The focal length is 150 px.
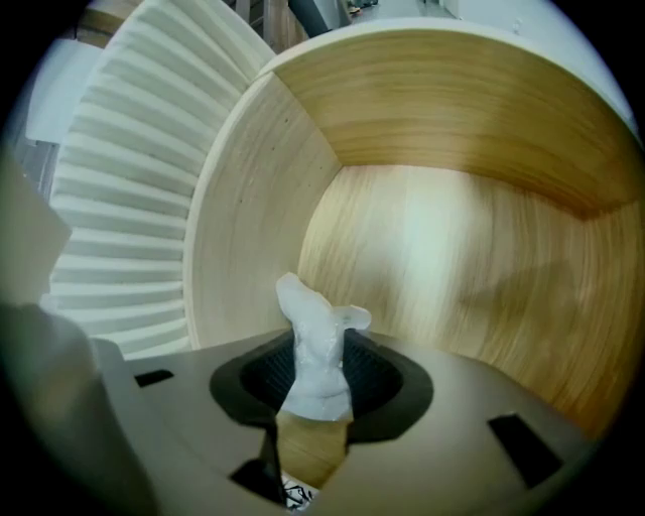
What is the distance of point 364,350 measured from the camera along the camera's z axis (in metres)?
0.073

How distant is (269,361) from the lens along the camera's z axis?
67 millimetres

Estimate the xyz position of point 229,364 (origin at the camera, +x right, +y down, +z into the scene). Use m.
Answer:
(-0.042, 0.047, 0.052)

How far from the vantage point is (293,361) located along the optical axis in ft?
0.293

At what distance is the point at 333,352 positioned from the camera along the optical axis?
0.091 metres

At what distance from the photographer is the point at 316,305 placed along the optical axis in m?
0.107

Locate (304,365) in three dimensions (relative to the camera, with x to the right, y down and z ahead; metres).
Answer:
(-0.013, 0.072, 0.089)

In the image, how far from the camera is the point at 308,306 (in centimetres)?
10.7

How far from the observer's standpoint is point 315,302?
10.8 centimetres

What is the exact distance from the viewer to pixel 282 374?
7.5 cm

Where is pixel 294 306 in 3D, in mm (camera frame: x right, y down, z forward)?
(-22, 37, 108)

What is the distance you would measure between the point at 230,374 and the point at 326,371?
6.3cm

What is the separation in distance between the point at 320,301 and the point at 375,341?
4.7 centimetres

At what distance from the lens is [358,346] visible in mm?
78
